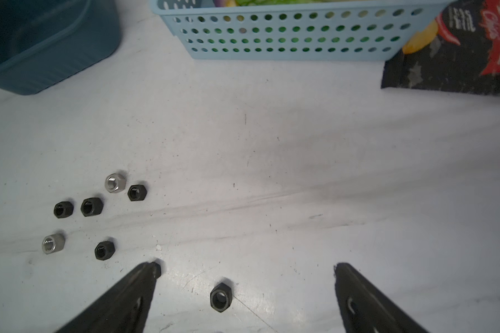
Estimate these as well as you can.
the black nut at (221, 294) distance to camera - 22 centimetres
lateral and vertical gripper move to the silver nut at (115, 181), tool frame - left by 19 centimetres, down by 5 centimetres
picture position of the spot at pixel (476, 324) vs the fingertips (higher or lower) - lower
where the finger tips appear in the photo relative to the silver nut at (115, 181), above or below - below
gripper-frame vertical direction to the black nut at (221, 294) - down
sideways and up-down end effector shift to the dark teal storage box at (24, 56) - left by 30 centimetres, up by 10 centimetres
